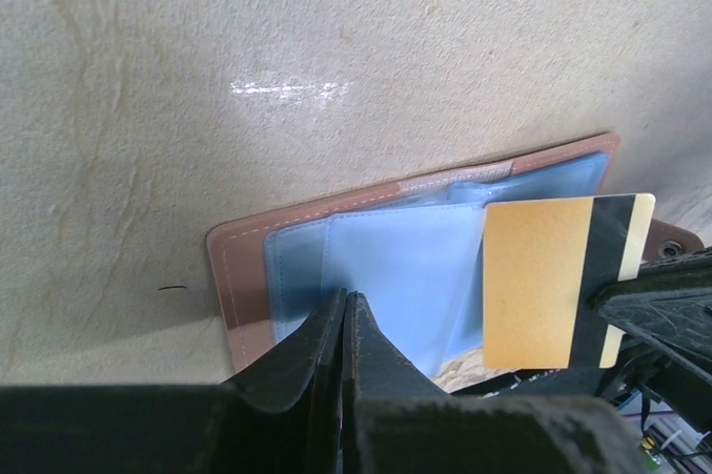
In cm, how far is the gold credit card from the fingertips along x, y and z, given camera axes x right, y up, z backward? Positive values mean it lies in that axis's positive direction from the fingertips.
(6.8, 0.4, -1.8)
